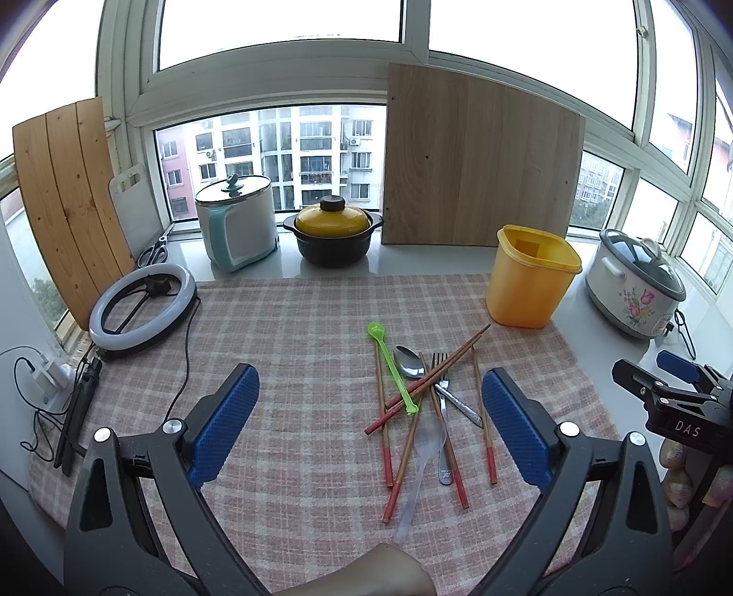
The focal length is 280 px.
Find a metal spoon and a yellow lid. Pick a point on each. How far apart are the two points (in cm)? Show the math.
Metal spoon: pixel (408, 363), depth ≈ 36.5 cm
Yellow lid: pixel (332, 218), depth ≈ 51.8 cm
Difference across the image ≈ 26.1 cm
Depth difference = 51.8 - 36.5 = 15.3 cm
Total distance = √(difference across the image² + depth difference²) = √(26.1² + 15.3²) = 30.3 cm
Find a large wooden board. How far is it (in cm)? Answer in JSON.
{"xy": [479, 156], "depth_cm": 54.8}
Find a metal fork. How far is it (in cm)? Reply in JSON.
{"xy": [444, 468], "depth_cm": 26.1}
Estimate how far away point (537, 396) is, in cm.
33.0
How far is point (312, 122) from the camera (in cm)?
57.6
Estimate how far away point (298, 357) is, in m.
0.38
